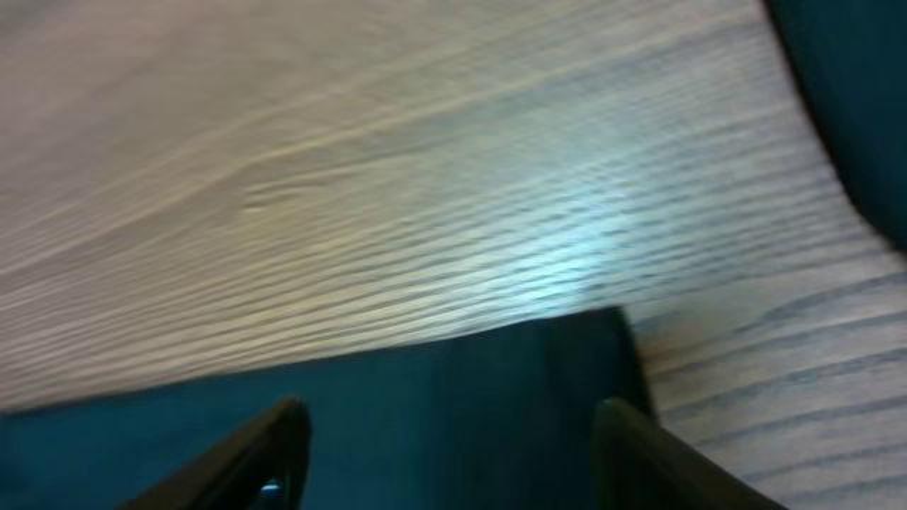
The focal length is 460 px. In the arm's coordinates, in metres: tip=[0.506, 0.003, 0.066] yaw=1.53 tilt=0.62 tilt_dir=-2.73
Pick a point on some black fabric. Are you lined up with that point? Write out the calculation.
Black fabric: pixel (842, 34)
Going straight down, the gripper lands at: (509, 377)
Gap right in the picture ≈ 0.100 m
Gap up in the picture ≈ 0.102 m
Picture right, in the arm's axes = (cos(yaw), sin(yaw)) = (cos(1.53), sin(1.53)) = (0.041, 0.999)
Picture up, in the arm's axes = (-sin(yaw), cos(yaw)) = (-0.999, 0.041)
Move = gap right · picture right + gap up · picture up = 0.100 · (0.041, 0.999) + 0.102 · (-0.999, 0.041) = (-0.098, 0.104) m
New position = tip + move = (0.506, 0.003) + (-0.098, 0.104) = (0.408, 0.107) m
Length of the move = √((-0.098)² + 0.104²) = 0.143 m
Lined up (within 0.02 m)? 0.143 ≥ 0.02, so no
